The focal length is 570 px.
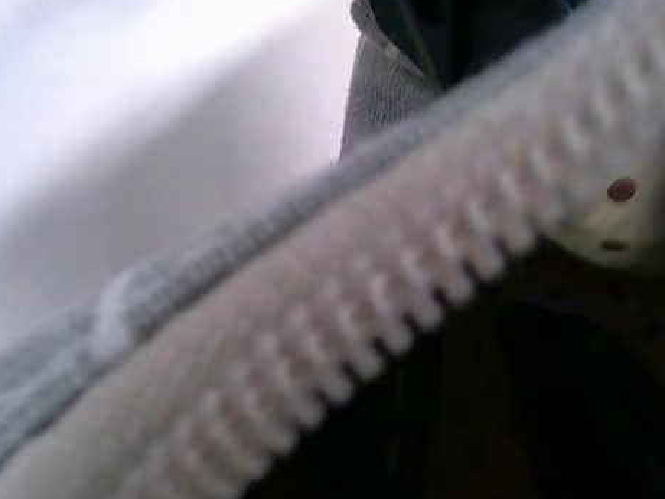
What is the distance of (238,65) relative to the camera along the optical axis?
0.770 feet

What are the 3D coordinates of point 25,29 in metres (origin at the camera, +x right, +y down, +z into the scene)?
(-0.113, -0.081, 0.208)

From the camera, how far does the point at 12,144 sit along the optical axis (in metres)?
0.198

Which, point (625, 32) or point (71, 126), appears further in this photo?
point (71, 126)

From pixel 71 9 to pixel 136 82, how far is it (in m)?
0.036

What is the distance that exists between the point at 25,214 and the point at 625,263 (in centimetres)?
18.7

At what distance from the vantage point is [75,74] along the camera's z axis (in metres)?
0.211

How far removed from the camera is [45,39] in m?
0.210

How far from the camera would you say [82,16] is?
0.216 metres

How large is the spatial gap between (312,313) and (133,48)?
204mm

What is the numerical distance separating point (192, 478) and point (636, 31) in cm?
5.6

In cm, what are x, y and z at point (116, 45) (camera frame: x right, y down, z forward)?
(-8.3, -7.9, 21.9)

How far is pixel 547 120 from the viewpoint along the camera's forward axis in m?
0.053

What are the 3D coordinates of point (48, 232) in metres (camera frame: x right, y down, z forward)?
(-0.100, -0.006, 0.197)

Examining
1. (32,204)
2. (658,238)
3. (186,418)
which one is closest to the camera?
(186,418)

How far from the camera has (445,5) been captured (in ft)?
0.209

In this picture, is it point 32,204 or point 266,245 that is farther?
point 32,204

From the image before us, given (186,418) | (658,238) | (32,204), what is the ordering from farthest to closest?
(32,204)
(658,238)
(186,418)

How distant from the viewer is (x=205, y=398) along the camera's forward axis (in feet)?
0.161

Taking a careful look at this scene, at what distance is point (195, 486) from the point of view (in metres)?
0.049

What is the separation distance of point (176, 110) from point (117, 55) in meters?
0.030

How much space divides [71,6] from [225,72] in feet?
0.202

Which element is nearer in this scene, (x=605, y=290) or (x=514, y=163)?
(x=514, y=163)
